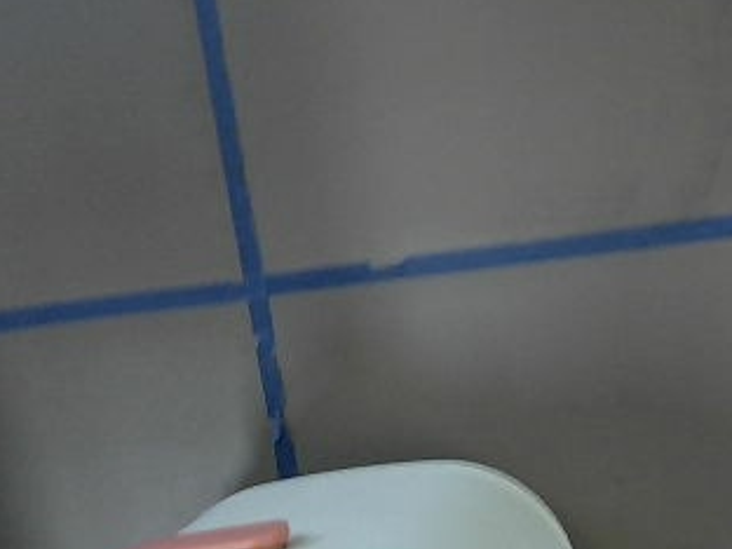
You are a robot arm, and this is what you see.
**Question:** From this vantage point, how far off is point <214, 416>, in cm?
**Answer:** 52.0 cm

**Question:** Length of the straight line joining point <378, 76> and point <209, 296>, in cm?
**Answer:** 12.6 cm

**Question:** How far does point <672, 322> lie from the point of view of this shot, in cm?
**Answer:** 46.0 cm

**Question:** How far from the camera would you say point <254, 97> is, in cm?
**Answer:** 49.6 cm

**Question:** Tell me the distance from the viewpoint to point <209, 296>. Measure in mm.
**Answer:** 513 mm

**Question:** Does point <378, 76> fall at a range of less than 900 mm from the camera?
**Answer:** Yes

